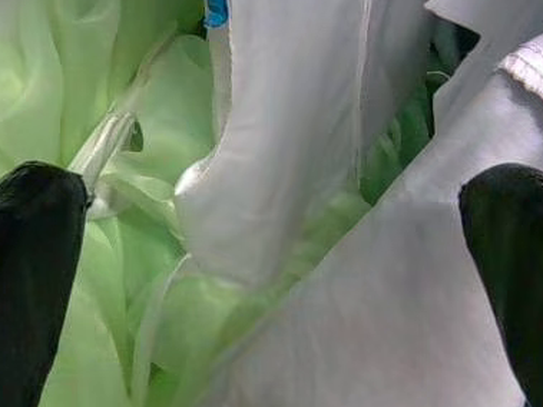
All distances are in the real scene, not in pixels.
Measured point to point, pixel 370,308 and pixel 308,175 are 17.9 cm apart.
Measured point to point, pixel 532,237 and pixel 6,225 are 7.1 cm apart.
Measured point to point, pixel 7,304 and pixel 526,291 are 7.1 cm apart.
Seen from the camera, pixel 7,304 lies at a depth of 6.9 cm.
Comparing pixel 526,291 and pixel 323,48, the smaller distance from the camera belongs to pixel 526,291.
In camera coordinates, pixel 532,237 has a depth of 8.4 cm.
